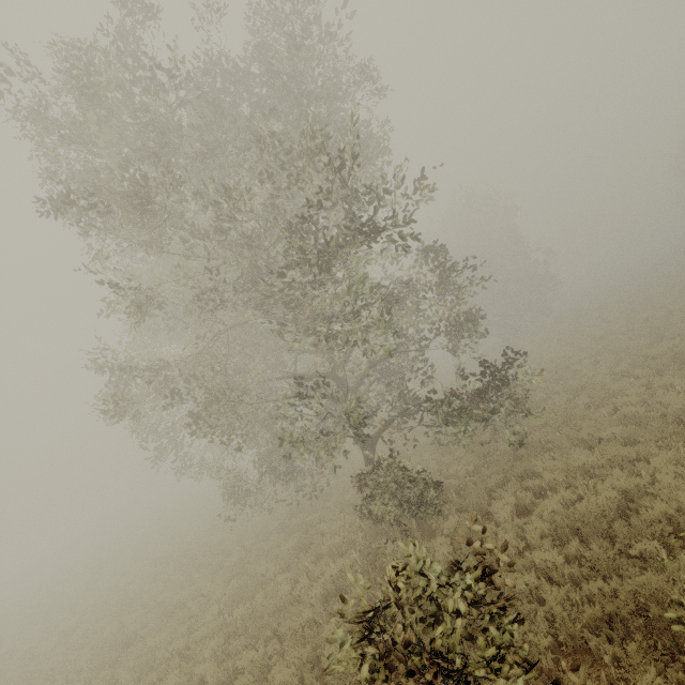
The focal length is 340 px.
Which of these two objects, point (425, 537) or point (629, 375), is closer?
point (425, 537)

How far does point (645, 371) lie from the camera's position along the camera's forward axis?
12867mm

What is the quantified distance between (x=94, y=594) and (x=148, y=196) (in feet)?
76.2

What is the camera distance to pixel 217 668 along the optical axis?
8.20 m

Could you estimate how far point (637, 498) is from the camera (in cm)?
733

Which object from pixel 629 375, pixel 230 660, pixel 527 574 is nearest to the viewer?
pixel 527 574

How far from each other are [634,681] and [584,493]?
4.30m

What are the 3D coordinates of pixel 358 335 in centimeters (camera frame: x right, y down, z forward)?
(36, -16, 794)

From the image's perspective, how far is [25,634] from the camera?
59.0 feet

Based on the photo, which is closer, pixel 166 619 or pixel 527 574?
pixel 527 574

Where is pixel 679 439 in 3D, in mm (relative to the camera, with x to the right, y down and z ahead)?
(8185, 2355, 8328)

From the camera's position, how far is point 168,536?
22.5 m

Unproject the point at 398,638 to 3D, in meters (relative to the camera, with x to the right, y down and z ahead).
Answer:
(0.60, 3.17, 3.67)

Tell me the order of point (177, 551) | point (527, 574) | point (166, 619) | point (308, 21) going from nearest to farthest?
point (527, 574) → point (308, 21) → point (166, 619) → point (177, 551)

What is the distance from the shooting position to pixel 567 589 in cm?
604

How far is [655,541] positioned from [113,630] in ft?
56.7

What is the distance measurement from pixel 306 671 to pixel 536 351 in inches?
973

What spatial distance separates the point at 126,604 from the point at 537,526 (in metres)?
17.7

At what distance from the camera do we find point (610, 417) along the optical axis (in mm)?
10977

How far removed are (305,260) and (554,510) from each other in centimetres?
807

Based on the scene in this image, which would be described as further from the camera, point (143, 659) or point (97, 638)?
point (97, 638)
